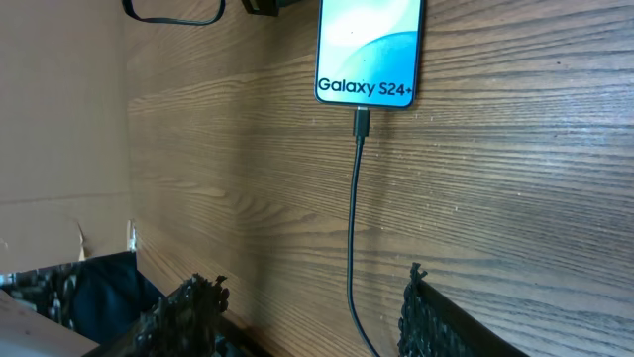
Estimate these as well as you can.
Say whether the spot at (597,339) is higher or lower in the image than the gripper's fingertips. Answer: lower
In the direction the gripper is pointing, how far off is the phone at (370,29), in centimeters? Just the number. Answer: 19.7
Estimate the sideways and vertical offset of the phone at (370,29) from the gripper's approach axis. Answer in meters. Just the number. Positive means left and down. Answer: -0.042, -0.072
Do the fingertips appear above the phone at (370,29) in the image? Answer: no
